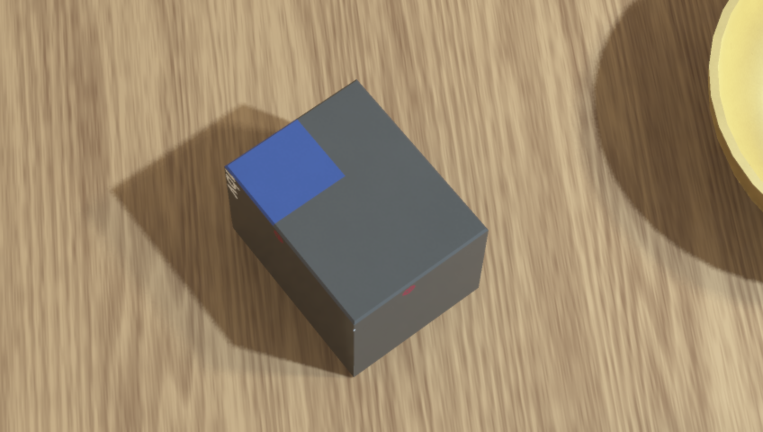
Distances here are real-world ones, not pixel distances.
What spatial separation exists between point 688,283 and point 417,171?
0.355 ft

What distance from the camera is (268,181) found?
0.556 metres

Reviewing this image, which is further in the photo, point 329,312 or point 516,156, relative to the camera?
point 516,156

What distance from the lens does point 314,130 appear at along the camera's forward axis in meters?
0.564

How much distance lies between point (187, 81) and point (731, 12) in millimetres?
194

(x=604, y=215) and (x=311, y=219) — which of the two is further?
(x=604, y=215)

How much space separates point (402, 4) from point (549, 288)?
4.88 inches

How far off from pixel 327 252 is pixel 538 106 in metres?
0.120

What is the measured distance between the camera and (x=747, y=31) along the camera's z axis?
2.001 feet

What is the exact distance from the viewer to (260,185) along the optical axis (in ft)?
1.823

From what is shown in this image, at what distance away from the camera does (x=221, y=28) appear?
2.089ft

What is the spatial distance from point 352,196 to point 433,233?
0.029 metres

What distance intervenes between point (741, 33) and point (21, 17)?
0.261m

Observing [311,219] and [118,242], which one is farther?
[118,242]

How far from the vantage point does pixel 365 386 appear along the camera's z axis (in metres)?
0.578

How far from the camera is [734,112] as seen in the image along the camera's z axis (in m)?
0.604

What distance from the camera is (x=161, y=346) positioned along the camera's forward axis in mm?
583

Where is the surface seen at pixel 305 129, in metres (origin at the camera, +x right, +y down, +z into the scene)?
(-0.025, -0.028, 0.565)

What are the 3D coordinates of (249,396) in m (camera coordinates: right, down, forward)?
(-0.044, 0.060, 0.576)

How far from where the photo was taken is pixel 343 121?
56.6cm

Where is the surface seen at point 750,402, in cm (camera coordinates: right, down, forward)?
(12.3, 6.2, 57.8)
